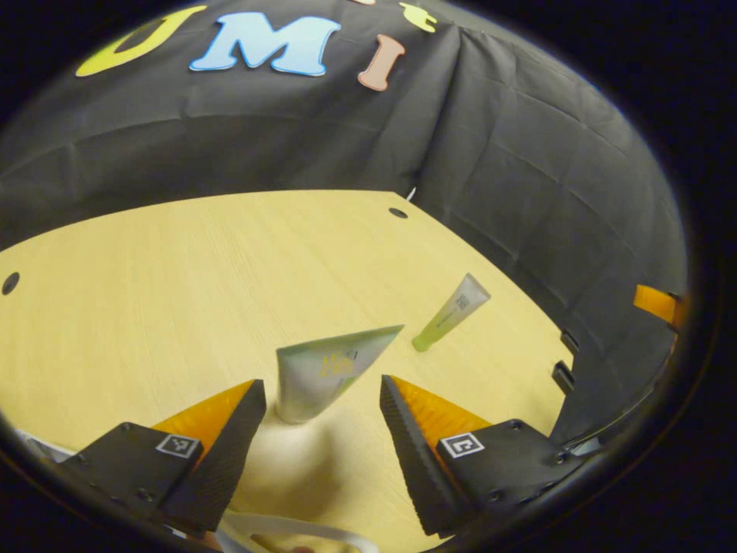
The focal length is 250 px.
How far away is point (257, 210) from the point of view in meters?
0.442

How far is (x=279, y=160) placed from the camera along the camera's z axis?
67.8 cm

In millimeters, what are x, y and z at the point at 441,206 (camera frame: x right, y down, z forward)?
(323, -336, 984)

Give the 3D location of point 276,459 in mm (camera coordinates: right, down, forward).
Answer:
(-70, 186, 148)

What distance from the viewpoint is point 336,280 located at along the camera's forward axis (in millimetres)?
363

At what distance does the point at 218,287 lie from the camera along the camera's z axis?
269 millimetres

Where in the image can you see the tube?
(330, 370)

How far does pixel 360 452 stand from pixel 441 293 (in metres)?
0.330

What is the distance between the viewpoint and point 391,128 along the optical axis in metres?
0.809

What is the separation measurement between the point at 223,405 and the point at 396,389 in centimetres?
9.6

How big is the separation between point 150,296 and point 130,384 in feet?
0.436

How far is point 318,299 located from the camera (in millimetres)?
320

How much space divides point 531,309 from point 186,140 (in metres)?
1.072

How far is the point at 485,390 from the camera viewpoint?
29.8cm

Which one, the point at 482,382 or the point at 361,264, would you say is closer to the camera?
the point at 482,382

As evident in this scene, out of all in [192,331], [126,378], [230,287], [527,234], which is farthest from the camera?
[527,234]

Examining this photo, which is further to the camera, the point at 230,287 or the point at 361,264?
the point at 361,264

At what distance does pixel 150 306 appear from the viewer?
20.3cm
